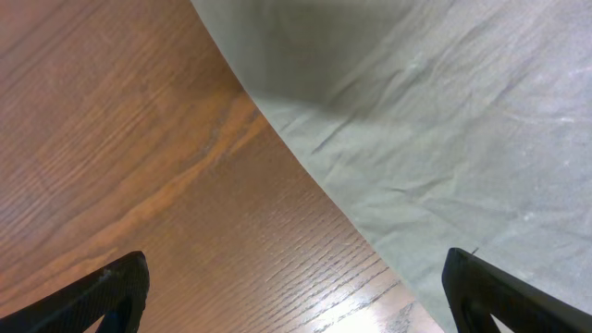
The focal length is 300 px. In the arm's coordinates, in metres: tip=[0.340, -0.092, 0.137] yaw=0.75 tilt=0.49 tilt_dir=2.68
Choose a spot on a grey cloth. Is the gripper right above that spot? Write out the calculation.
Grey cloth: pixel (422, 95)
Spot straight below the gripper: (327, 214)
Gap right in the picture ≈ 0.067 m
Gap up in the picture ≈ 0.088 m
Picture right, in the arm's axes = (cos(yaw), sin(yaw)) = (cos(0.75), sin(0.75)) = (0.732, 0.682)
Picture up, in the arm's axes = (-sin(yaw), cos(yaw)) = (-0.682, 0.732)
Move = gap right × picture right + gap up × picture up = 0.067 × (0.732, 0.682) + 0.088 × (-0.682, 0.732) = (-0.011, 0.110) m
Goal = tip + move = (0.340, -0.092) + (-0.011, 0.110) = (0.329, 0.018) m
Length of the move = √((-0.011)² + 0.110²) = 0.111 m
Lined up (within 0.02 m)? 0.111 ≥ 0.02, so no
